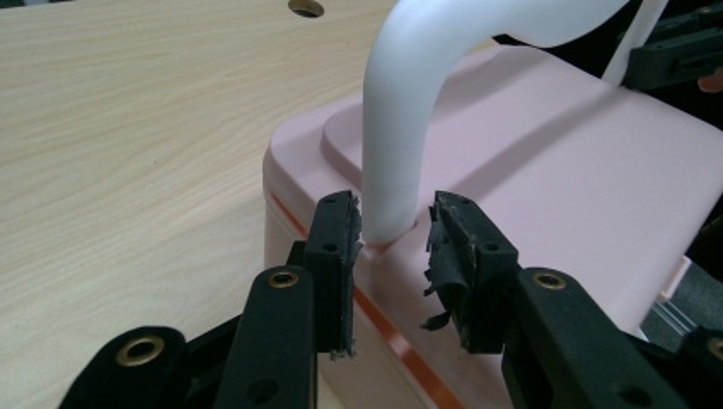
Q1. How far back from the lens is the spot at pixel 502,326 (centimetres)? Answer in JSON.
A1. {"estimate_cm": 8.0}

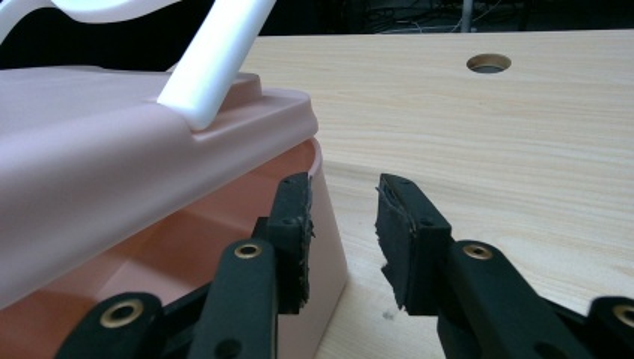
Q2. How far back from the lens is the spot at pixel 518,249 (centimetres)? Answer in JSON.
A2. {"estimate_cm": 23.5}

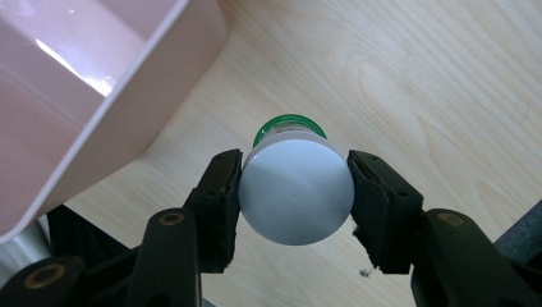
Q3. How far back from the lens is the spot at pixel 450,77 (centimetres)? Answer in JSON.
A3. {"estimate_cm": 22.8}

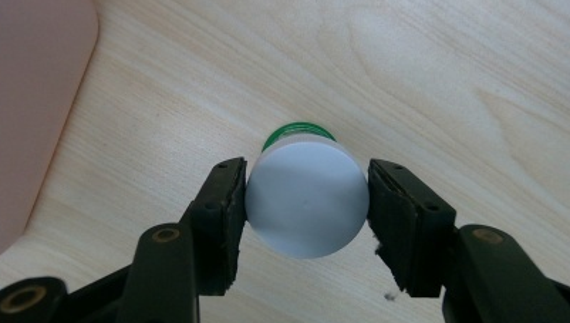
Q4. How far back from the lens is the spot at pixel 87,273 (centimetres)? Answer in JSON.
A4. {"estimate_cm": 16.9}

